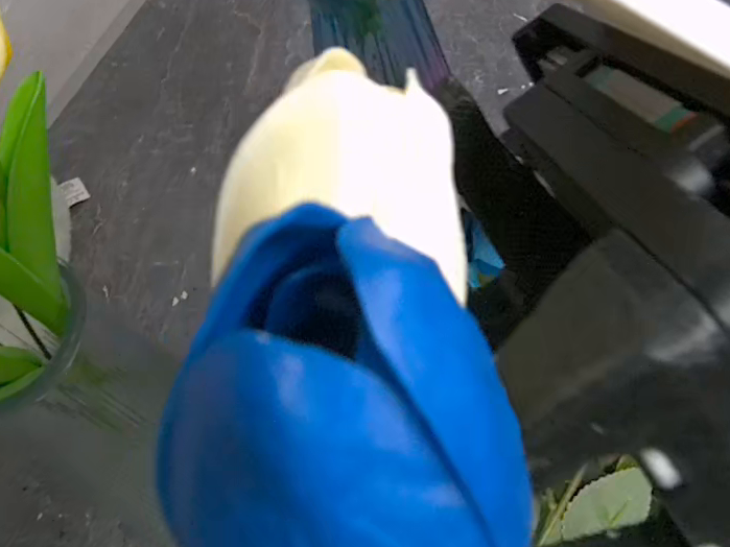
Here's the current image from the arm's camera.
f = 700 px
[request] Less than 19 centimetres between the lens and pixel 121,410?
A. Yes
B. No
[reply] B
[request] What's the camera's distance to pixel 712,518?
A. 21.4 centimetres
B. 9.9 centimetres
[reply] B
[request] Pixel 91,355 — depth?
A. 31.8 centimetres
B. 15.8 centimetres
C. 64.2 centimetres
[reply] A
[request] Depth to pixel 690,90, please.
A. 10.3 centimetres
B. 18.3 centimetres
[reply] A
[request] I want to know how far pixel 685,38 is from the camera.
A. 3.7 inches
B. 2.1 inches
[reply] A
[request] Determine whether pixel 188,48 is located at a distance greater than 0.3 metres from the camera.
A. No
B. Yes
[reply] B
